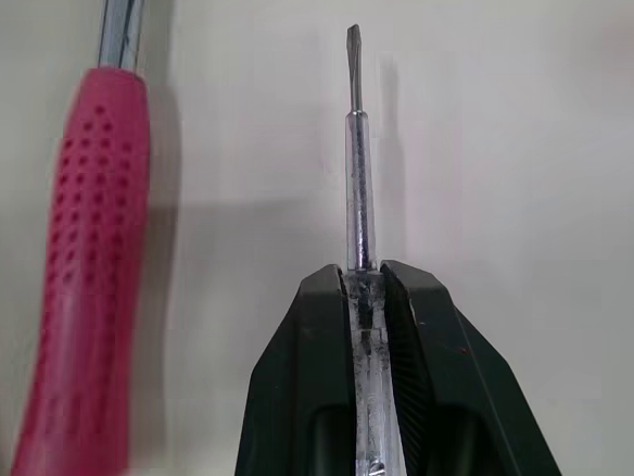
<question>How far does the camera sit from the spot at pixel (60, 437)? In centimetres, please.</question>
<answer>9.1cm</answer>
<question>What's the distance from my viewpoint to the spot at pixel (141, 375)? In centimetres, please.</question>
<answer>10.3cm</answer>
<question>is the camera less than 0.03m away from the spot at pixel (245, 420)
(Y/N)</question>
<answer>N</answer>
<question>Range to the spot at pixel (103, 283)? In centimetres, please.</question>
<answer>10.0cm</answer>
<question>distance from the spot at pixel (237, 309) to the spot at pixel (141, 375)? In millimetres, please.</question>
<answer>28mm</answer>
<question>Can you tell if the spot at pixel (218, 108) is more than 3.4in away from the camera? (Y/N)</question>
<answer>Y</answer>
